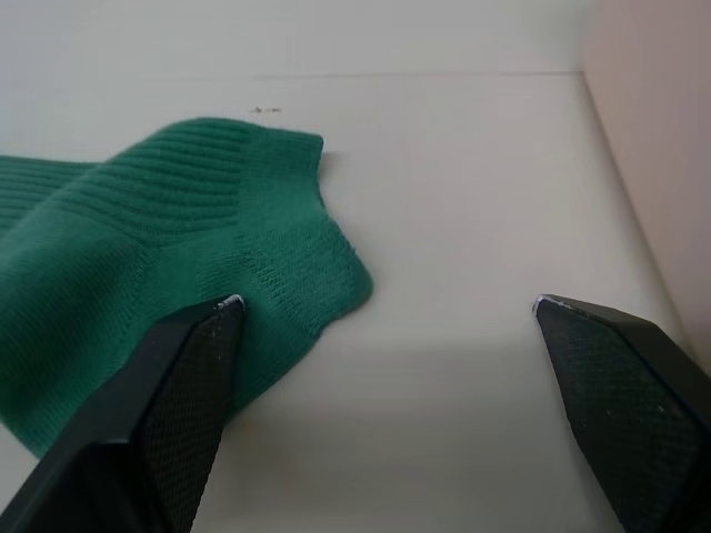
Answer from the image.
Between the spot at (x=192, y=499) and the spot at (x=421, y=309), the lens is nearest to the spot at (x=192, y=499).
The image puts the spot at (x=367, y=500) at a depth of 8.5 centimeters.
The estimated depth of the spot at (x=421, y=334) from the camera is 10.2 centimeters.
